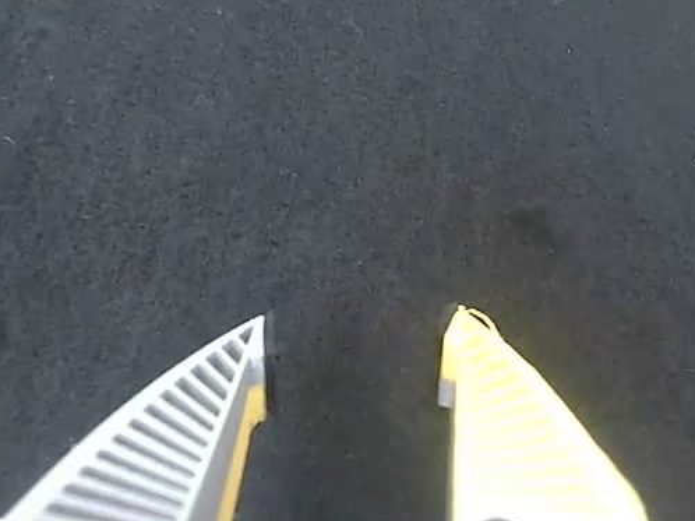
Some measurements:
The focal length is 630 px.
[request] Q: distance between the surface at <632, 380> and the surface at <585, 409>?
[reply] 0.018 meters
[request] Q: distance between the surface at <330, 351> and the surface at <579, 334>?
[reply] 0.075 meters
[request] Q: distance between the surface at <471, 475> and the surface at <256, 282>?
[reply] 0.092 meters
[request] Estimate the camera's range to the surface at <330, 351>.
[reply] 0.172 meters
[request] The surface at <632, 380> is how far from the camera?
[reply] 0.192 meters
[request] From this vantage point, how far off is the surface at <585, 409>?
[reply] 0.186 meters
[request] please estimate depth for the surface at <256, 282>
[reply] 0.172 meters
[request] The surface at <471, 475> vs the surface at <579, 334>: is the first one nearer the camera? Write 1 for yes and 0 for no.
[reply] 1
